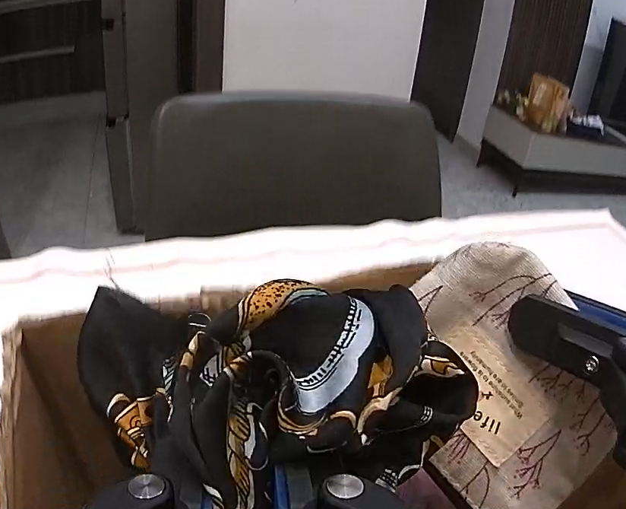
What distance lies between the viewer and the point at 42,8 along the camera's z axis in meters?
2.31

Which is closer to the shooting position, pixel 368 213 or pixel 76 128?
pixel 368 213

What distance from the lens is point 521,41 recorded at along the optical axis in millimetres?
2256

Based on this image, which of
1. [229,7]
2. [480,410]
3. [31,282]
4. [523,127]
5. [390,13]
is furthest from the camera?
[523,127]

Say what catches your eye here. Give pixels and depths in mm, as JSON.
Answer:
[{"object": "pouch", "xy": [500, 370], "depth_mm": 149}, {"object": "open cardboard box", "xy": [37, 431], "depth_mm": 142}]

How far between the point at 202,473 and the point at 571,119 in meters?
2.85

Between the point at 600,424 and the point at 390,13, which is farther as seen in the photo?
the point at 390,13

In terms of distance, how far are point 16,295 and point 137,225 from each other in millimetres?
1346

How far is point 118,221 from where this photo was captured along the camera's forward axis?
163.1 centimetres

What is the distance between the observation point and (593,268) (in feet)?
1.75

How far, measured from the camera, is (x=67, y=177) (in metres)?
1.97

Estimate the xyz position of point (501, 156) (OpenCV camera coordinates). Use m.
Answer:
(1.078, -0.554, 2.460)

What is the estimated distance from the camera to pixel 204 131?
1.625 feet

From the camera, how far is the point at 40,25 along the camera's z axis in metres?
2.37

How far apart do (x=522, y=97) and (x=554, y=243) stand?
2230 millimetres

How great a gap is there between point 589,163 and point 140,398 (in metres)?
2.94

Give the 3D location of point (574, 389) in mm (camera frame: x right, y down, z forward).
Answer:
(90, 43, 135)

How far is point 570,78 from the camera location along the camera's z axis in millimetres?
2505
